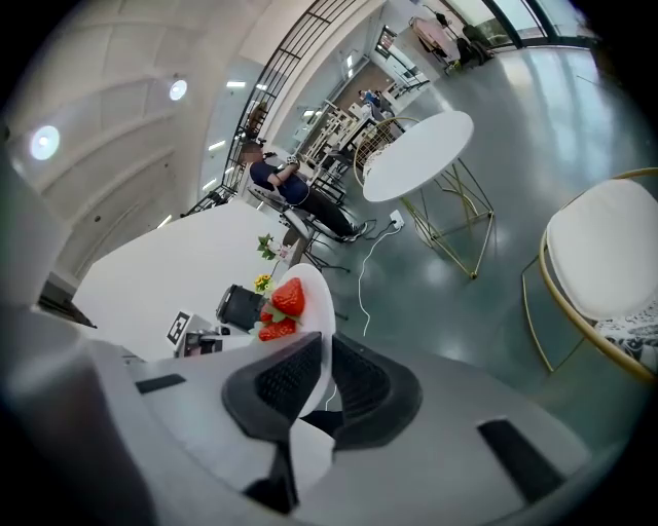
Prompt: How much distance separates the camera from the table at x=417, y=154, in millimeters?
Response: 437 millimeters

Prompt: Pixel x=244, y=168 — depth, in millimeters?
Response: 4817 millimeters

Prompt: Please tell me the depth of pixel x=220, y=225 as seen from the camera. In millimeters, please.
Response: 2893 millimeters

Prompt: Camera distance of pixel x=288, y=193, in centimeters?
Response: 147.7 centimeters

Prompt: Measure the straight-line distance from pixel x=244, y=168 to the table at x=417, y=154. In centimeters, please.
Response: 629.2 centimeters

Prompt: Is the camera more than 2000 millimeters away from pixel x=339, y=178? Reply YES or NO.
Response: YES

